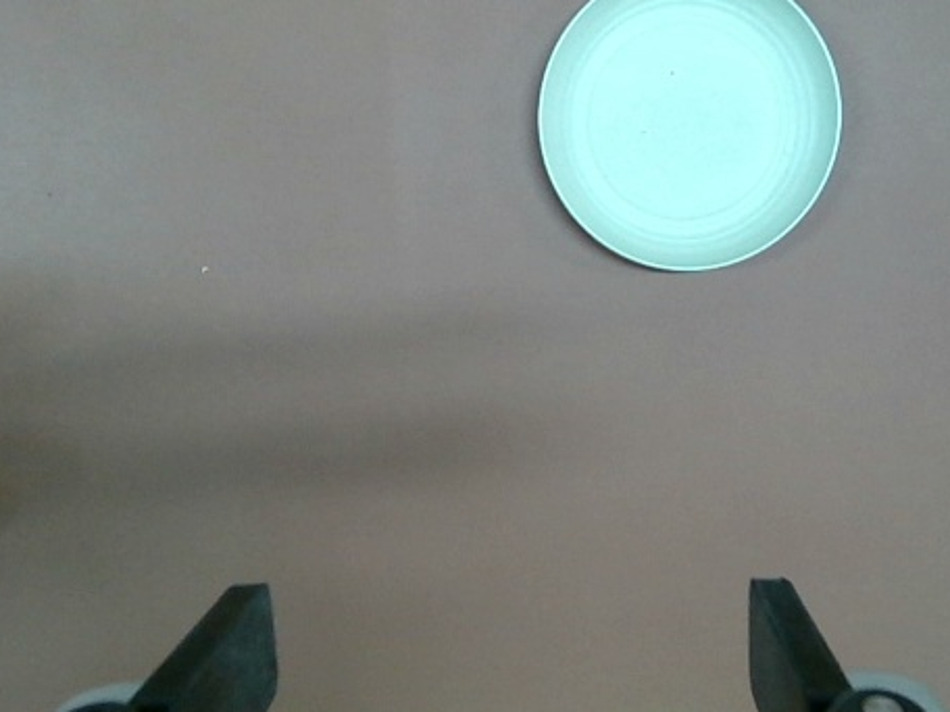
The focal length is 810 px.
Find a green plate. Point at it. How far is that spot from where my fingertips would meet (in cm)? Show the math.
Where the fingertips would meet: at (512, 596), depth ~ 16.4 cm
Green plate: at (690, 113), depth ~ 61.6 cm
Forward = object depth - fingertip depth = 61.6 - 16.4 = 45.2 cm
Right of the fingertips ~ 10.6 cm
Down from the fingertips ~ -20.5 cm
Total distance = sqrt(forward**2 + right**2 + down**2) = sqrt(45.2**2 + 10.6**2 + (-20.5)**2) = 50.8 cm
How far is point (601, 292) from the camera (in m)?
0.636
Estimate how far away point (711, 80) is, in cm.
61.3
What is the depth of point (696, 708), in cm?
68.2
